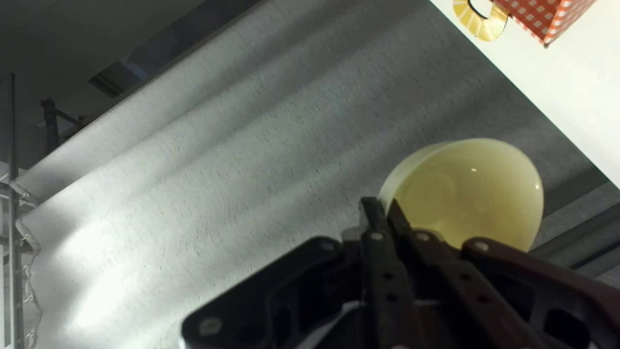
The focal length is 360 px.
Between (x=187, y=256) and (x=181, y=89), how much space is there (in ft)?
2.302

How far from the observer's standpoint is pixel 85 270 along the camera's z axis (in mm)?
1400

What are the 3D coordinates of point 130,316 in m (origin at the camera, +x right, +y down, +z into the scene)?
(-0.673, 0.525, 1.322)

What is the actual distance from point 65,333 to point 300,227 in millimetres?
1026

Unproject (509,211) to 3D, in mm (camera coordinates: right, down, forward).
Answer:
(105, 19, 189)

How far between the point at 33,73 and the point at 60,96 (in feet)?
0.820

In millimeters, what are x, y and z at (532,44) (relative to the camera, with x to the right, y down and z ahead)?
(309, -182, 498)

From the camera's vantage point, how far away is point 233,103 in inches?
55.87

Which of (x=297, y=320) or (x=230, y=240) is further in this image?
(x=230, y=240)

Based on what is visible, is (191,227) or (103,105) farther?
(103,105)

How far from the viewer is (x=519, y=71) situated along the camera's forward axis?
556mm

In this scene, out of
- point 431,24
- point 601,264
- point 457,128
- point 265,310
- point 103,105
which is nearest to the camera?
point 265,310

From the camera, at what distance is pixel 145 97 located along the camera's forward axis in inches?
59.67

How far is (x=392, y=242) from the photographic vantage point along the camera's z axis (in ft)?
0.411

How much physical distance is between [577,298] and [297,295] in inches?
3.00

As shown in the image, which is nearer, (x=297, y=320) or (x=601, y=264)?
(x=297, y=320)

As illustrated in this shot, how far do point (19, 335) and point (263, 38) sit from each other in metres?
1.440

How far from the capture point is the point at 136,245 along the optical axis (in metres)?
1.364

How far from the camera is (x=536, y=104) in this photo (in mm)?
562

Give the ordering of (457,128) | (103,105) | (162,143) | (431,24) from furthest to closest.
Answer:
1. (103,105)
2. (162,143)
3. (431,24)
4. (457,128)

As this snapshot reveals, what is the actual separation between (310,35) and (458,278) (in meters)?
1.426

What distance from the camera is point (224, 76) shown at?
1.490 meters

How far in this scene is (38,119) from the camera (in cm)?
242.0
